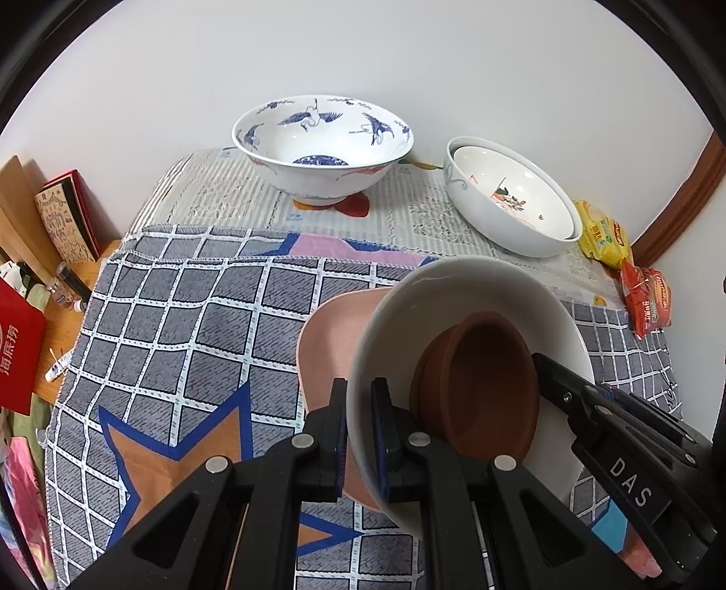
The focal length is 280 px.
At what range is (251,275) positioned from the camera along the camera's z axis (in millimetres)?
208

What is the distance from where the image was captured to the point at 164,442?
13.6cm

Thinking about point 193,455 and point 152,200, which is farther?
point 152,200

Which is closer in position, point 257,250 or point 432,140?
point 257,250

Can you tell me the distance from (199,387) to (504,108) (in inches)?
18.31

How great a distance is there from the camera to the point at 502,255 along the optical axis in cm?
28.9

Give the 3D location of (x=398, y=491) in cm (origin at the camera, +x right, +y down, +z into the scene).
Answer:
(1.1, 4.8, 6.5)

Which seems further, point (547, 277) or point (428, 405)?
point (547, 277)

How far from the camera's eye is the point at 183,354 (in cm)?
16.8

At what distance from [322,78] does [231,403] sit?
363 mm

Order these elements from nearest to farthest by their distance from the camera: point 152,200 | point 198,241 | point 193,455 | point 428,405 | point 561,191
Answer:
point 428,405 → point 193,455 → point 198,241 → point 152,200 → point 561,191

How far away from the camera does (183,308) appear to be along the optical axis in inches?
7.62

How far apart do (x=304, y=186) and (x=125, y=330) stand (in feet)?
0.656

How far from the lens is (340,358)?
18.6cm

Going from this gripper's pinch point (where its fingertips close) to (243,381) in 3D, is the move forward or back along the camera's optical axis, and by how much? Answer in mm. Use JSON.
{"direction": "forward", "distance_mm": 48}

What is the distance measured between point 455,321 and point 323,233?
0.173m

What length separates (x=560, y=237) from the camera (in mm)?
270

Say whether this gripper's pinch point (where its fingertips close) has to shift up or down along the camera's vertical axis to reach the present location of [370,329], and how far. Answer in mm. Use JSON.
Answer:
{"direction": "up", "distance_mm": 30}

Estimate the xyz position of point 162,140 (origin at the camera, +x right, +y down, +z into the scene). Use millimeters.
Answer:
(-302, -269, 285)

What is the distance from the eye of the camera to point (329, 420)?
0.086 m

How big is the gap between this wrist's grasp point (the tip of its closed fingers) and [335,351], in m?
0.058

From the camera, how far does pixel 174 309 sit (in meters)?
0.192

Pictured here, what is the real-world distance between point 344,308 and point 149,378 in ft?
0.500

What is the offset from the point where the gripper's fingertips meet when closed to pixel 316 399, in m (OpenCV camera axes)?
(-0.023, 0.012, 0.019)

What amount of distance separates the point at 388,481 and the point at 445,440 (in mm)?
29

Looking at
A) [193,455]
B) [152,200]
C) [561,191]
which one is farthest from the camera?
[561,191]

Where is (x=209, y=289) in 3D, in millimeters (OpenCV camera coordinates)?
(-122, -21, 203)
